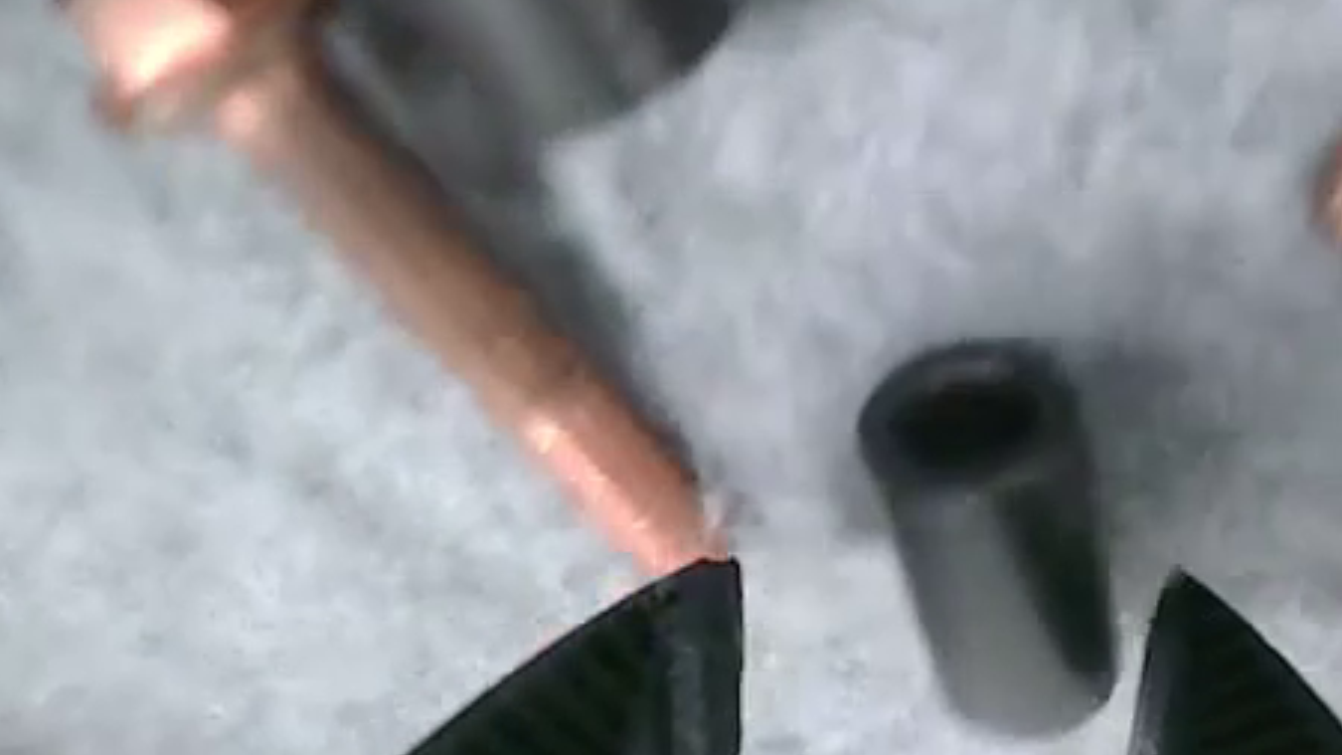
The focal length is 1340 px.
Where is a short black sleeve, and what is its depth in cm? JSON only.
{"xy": [988, 520], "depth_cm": 10.3}
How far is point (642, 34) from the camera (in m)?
0.081
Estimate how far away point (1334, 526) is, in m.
0.120
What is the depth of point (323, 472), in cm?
14.1
